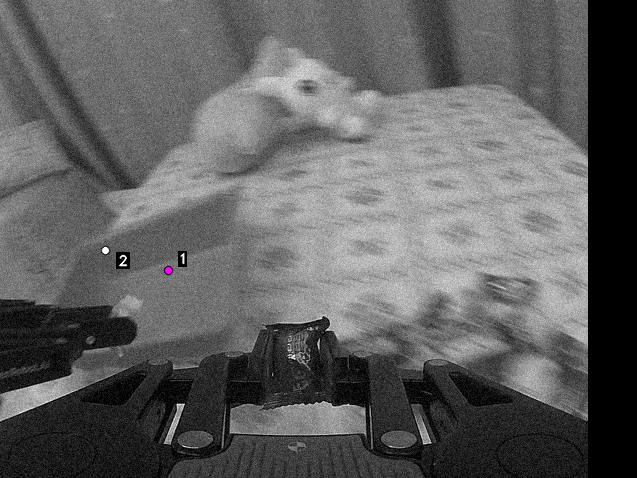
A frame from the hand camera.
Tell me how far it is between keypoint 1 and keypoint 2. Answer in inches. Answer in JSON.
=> {"answer_in": 4.2}
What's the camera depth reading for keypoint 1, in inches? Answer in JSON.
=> {"answer_in": 17.5}
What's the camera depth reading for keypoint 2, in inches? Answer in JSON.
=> {"answer_in": 17.7}
